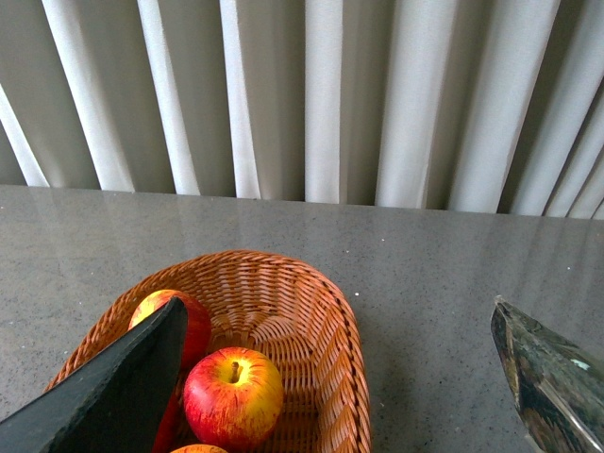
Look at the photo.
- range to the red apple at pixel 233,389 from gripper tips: 19.0 cm
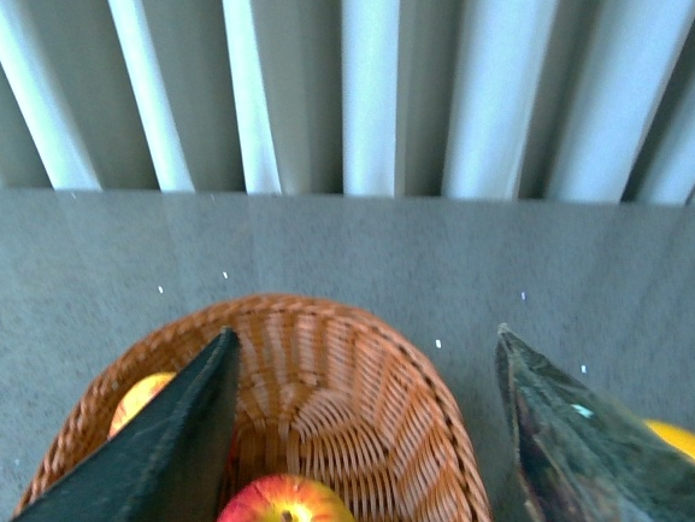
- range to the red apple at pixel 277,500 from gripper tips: 16.5 cm
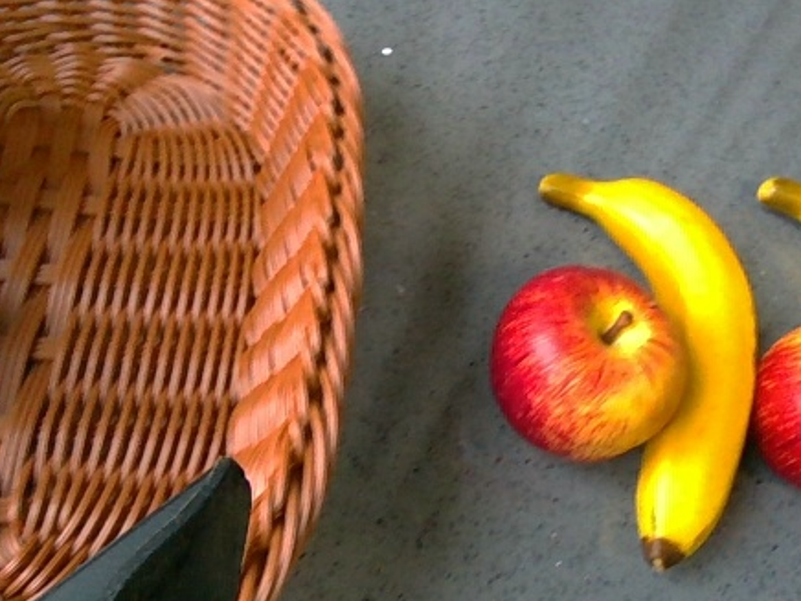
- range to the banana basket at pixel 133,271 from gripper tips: 22.8 cm
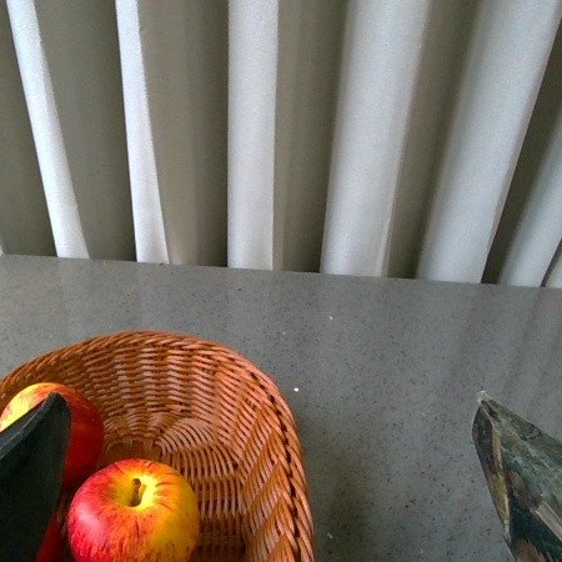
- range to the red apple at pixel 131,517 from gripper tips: 18.9 cm
